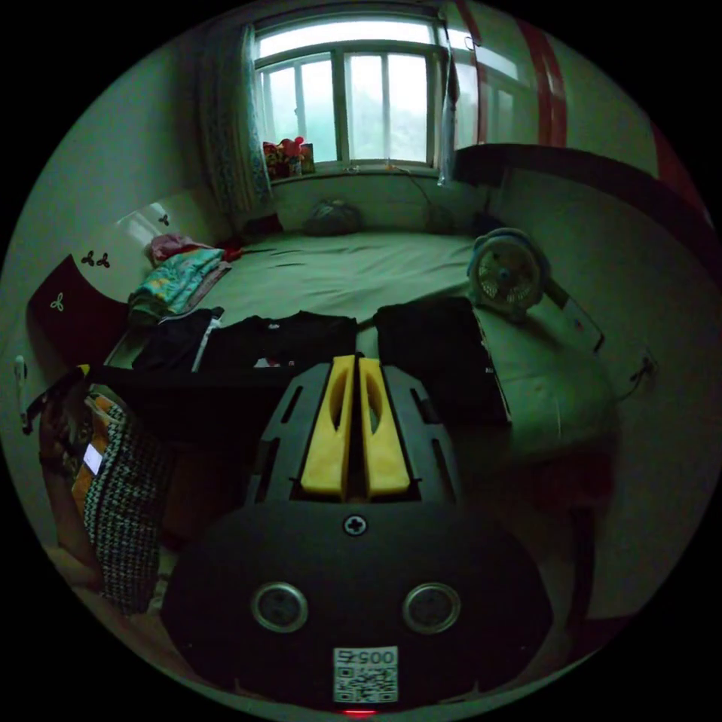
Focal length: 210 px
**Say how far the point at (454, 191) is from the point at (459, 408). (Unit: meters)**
1.839 m.

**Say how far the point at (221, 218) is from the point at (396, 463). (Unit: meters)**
2.288 m.

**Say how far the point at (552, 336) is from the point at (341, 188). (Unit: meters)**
1.755 m.

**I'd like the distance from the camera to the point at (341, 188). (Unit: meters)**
1.391 m.

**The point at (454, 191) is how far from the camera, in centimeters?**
132.4 cm.

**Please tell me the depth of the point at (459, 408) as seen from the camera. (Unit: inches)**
16.4 in.

